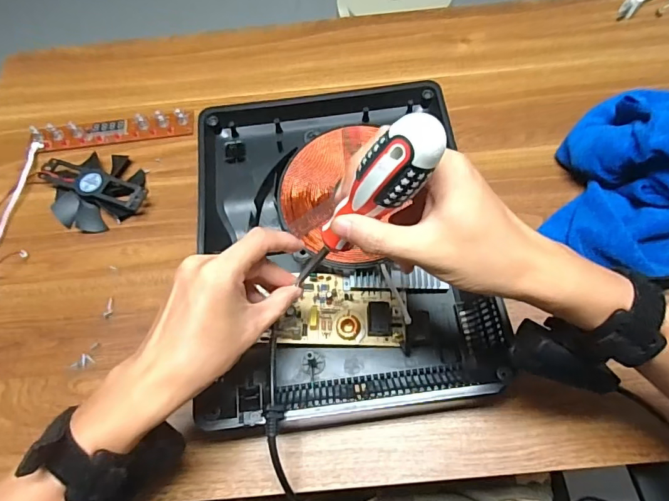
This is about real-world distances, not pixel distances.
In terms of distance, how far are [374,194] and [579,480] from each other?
24.06 inches

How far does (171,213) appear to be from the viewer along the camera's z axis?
53.9cm

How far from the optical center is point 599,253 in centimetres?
45.7

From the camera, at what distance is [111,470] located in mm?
294

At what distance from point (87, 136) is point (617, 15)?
733mm

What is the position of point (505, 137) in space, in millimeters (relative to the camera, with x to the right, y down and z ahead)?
(206, -136, 563)

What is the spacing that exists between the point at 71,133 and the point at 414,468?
0.557 meters

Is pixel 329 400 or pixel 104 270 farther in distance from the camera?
pixel 104 270

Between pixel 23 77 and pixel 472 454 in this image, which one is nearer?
pixel 472 454

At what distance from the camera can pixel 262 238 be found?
0.330 meters

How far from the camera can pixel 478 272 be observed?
274 mm

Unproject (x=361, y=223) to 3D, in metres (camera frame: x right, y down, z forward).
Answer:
(0.016, -0.016, 0.275)

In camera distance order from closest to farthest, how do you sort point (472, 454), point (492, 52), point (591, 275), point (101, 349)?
point (591, 275) < point (472, 454) < point (101, 349) < point (492, 52)

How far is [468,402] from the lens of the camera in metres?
0.426

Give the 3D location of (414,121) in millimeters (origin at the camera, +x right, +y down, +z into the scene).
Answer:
(41, -66, 239)

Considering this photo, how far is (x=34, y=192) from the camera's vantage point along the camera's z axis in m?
0.549

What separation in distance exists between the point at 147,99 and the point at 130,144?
0.083 metres

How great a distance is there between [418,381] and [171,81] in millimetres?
510

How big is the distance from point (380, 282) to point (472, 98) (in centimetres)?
29.5

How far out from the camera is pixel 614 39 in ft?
2.074

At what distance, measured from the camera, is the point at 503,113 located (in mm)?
579

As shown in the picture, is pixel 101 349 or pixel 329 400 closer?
pixel 329 400

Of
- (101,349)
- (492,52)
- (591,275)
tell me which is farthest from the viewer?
(492,52)
